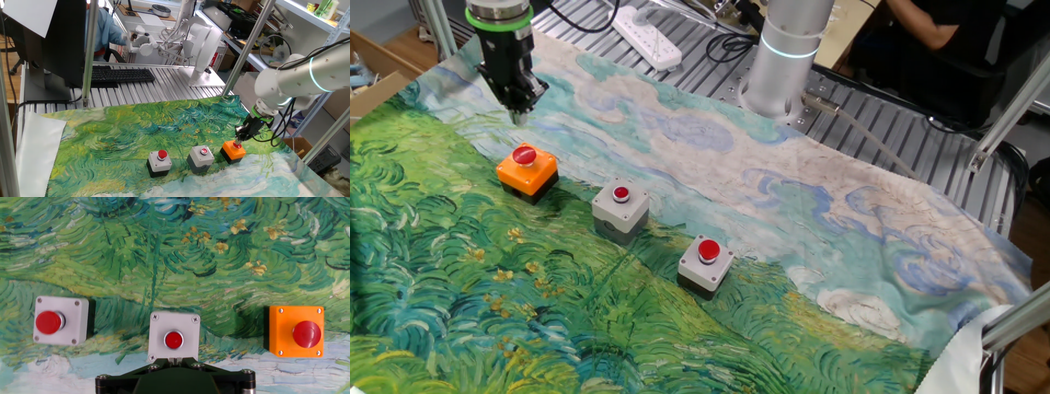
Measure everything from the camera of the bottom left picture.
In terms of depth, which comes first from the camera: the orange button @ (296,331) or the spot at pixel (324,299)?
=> the orange button @ (296,331)
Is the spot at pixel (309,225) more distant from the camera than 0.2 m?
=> yes
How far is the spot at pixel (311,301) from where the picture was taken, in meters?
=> 0.441 m
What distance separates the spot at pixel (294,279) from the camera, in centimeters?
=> 44.1 cm
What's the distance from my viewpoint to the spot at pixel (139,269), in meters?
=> 0.446 m
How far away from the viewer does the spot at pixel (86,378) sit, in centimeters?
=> 44.8 cm
